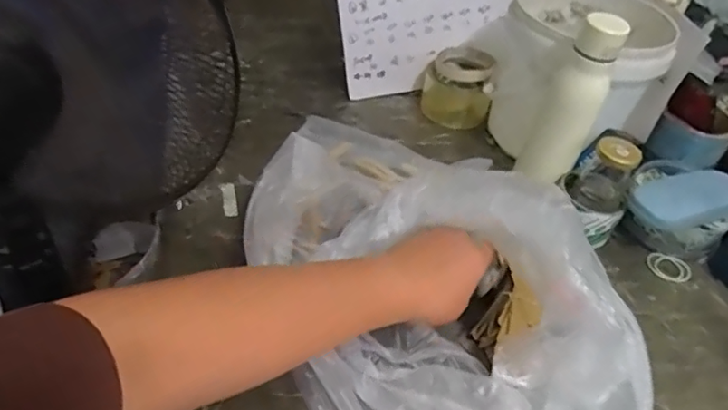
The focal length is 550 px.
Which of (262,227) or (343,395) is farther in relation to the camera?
(262,227)

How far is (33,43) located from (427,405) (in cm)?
43.0

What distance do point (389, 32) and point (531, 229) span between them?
1.611 feet

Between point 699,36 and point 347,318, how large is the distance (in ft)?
1.858

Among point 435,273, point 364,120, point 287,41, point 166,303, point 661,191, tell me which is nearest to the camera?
point 166,303

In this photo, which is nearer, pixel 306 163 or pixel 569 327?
pixel 569 327

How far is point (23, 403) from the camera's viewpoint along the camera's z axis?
24.6 cm

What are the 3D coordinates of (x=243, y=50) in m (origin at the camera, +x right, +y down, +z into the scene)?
(-0.197, -0.252, 0.902)

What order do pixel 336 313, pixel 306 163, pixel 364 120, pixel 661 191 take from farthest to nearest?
pixel 364 120, pixel 661 191, pixel 306 163, pixel 336 313

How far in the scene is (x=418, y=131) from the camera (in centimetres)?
83.5

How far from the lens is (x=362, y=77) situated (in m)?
0.852

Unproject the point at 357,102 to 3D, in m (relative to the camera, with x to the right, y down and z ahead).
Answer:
(-0.010, -0.158, 0.852)

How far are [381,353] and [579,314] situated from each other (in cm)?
17.4

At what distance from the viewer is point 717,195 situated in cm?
62.7

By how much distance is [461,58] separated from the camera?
84.8 centimetres

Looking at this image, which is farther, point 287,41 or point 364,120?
point 287,41

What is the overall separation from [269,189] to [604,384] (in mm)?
337

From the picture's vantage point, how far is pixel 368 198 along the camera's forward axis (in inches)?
21.43

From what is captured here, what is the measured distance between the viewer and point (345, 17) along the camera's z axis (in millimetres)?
813

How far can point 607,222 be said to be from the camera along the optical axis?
2.106 ft

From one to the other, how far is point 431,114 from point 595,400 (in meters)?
0.512

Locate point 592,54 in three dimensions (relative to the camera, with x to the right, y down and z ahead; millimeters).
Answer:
(242, -158, 585)

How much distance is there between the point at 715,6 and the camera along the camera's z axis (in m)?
0.973
